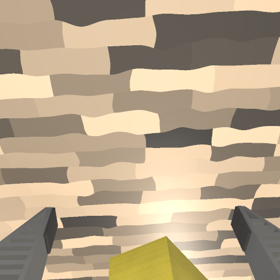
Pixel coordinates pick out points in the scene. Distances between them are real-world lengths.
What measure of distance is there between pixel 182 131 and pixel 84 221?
79 mm

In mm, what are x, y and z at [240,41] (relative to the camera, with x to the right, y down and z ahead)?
(37, -36, 98)

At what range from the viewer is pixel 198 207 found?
15.2 centimetres

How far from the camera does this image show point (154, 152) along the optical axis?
127 millimetres

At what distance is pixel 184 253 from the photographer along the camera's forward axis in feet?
0.588

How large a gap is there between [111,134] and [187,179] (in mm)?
47

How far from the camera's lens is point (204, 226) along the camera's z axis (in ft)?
0.536

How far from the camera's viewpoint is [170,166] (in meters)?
0.133

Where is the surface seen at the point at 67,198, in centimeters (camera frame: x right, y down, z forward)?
(-3.8, 3.1, 14.2)

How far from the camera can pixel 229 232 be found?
0.169 meters

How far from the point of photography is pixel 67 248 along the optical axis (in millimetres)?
169

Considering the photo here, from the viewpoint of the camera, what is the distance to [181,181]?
0.139m

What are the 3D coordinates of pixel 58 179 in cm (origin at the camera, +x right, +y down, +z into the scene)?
(-4.0, 1.9, 13.3)

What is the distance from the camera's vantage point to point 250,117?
11.8 cm
